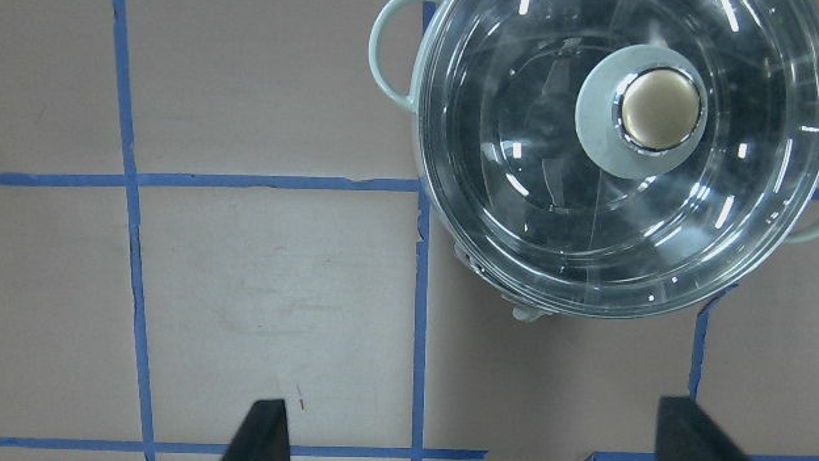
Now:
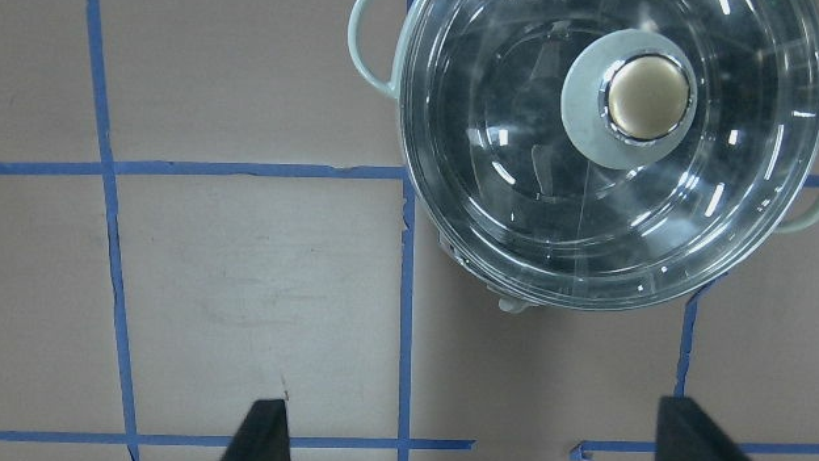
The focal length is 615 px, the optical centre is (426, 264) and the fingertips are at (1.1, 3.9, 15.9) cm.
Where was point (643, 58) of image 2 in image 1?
[655, 71]
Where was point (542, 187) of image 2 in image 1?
[554, 199]
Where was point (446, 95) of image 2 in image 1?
[463, 108]
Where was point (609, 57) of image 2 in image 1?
[622, 70]
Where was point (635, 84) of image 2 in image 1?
[648, 96]
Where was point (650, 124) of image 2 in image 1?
[662, 135]
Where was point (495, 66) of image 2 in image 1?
[509, 81]
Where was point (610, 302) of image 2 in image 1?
[622, 310]
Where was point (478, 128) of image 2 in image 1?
[492, 141]
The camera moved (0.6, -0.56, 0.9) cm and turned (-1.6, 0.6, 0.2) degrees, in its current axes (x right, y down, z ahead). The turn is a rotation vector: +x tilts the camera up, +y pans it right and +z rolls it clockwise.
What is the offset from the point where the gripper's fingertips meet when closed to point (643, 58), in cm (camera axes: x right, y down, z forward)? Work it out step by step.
Match in image 1: (655, 71)
Lens distortion: small
With the camera's turn undone = (655, 71) rotated by (1.6, -0.6, -0.2) degrees = (649, 52)
Shift in x = 649 - 643 = 6 px, too small to triangulate
Depth ~ 28.4 cm
Right of the camera = (x - centre x) * depth / focal length = (643 - 426) * 28.4 / 615 = 10.0 cm
Down from the camera = (y - centre y) * depth / focal length = (58 - 264) * 28.4 / 615 = -9.5 cm
Offset = (right, down, depth) - fingertips = (10.0, -9.5, 28.4) - (1.1, 3.9, 15.9) = (8.9, -13.4, 12.5) cm
Would the fingertips close on that exact spot? no
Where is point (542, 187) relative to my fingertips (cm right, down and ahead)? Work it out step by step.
Match in image 1: (554, 199)
Lens distortion: small
With the camera's turn undone = (554, 199) rotated by (1.6, -0.6, -0.2) degrees = (547, 181)
Shift in y = 181 - 187 = -6 px, too small to triangulate
Depth ~ 39.3 cm
Right of the camera = (x - centre x) * depth / focal length = (542 - 426) * 39.3 / 615 = 7.4 cm
Down from the camera = (y - centre y) * depth / focal length = (187 - 264) * 39.3 / 615 = -4.9 cm
Offset = (right, down, depth) - fingertips = (7.4, -4.9, 39.3) - (1.1, 3.9, 15.9) = (6.3, -8.8, 23.4) cm
Would the fingertips close on that exact spot? no
